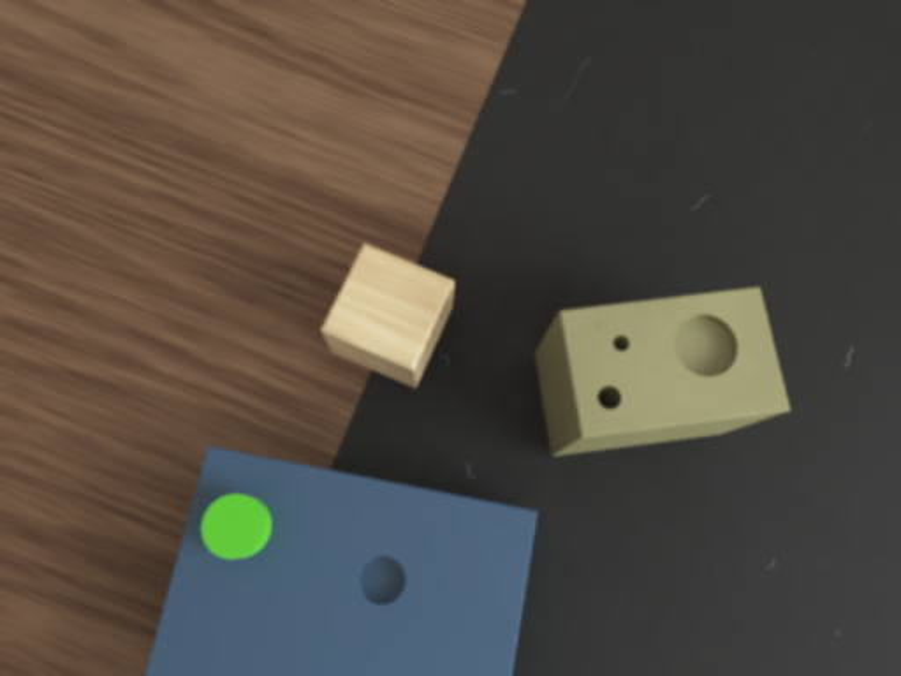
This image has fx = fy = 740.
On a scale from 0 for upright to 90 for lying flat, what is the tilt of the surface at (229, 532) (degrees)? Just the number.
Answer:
90
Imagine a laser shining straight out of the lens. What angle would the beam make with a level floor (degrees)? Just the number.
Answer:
75
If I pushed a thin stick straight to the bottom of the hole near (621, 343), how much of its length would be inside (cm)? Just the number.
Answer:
0.8
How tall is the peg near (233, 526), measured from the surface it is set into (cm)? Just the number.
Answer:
0.9
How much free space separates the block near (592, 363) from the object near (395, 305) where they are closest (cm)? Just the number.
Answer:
3.5
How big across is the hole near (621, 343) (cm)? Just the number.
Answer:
0.5
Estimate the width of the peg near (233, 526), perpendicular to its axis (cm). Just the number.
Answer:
1.9
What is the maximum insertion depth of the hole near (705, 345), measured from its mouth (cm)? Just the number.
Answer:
0.4
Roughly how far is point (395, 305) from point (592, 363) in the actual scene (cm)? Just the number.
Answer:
6.8
